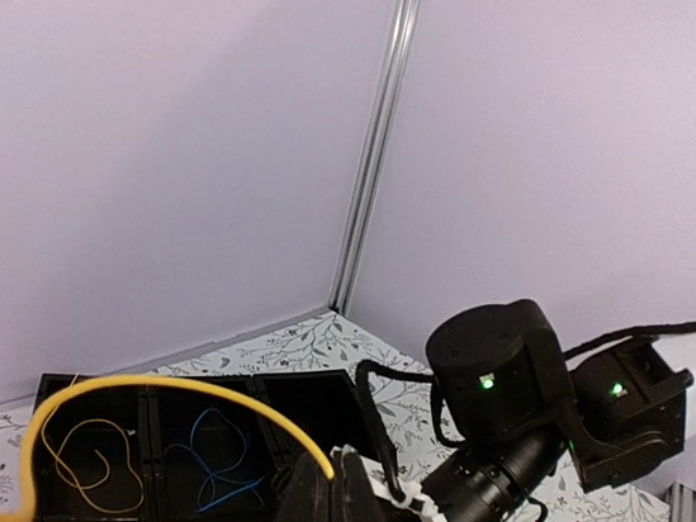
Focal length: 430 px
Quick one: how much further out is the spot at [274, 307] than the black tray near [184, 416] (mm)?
310 millimeters

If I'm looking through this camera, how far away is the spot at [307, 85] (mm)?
611 millimeters

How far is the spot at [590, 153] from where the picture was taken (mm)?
557 millimeters

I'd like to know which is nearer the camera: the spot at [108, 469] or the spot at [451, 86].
The spot at [108, 469]

